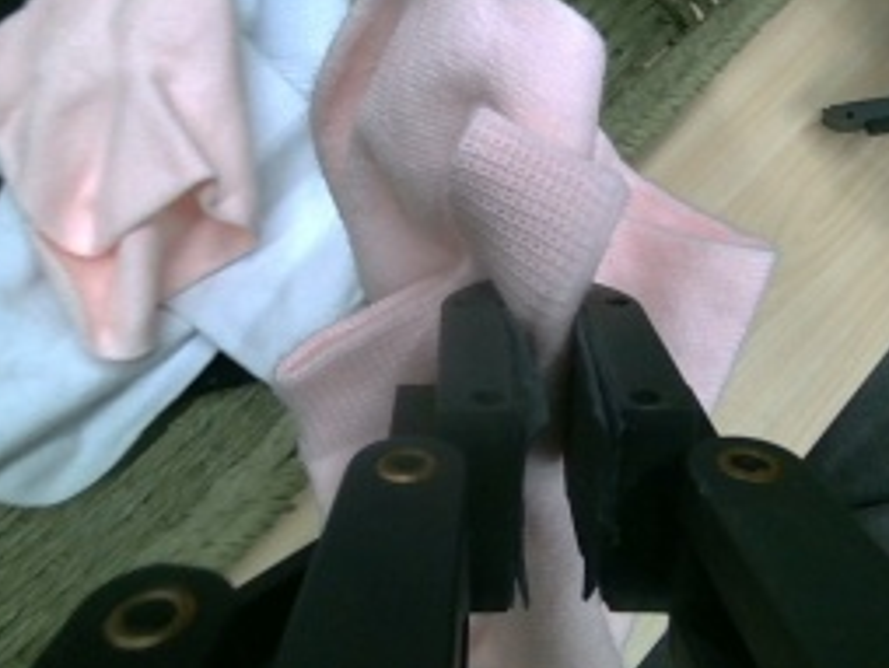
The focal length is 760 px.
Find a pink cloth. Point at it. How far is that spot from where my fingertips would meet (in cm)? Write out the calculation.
Where the fingertips would meet: pixel (527, 348), depth: about 11.4 cm
Pink cloth: pixel (99, 78), depth: about 21.1 cm
Ahead = object depth - fingertip depth = 21.1 - 11.4 = 9.7 cm
Right of the fingertips: about -11.1 cm
Down from the fingertips: about -6.9 cm
Total distance = sqrt(ahead^2 + right^2 + down^2) = sqrt(9.7^2 + (-11.1)^2 + (-6.9)^2) = 16.3 cm
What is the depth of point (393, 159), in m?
0.094
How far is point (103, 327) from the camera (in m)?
0.213
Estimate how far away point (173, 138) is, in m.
0.204
